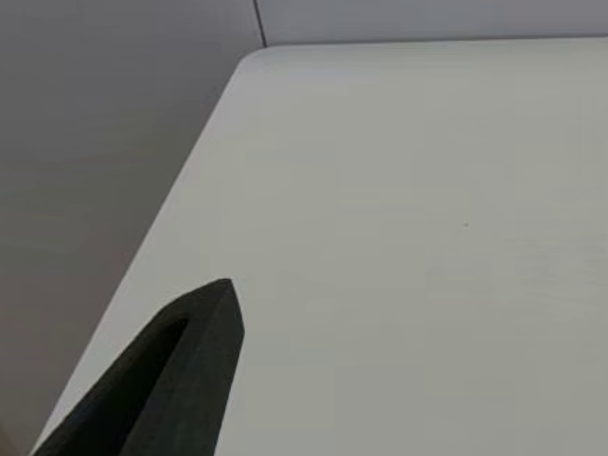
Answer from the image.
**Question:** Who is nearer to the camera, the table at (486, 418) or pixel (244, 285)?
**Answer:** table at (486, 418)

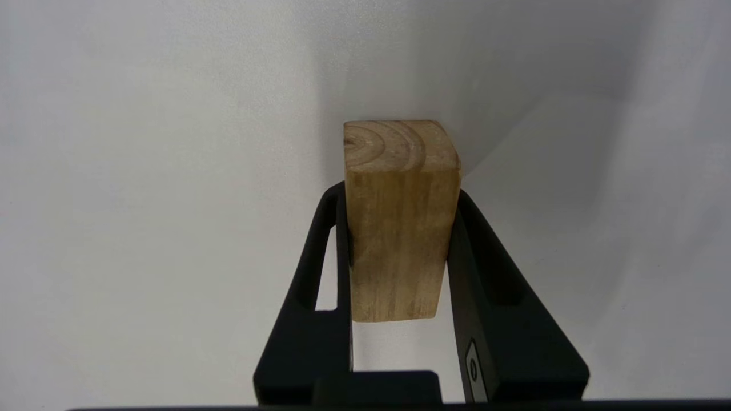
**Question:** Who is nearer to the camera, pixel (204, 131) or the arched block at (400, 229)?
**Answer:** arched block at (400, 229)

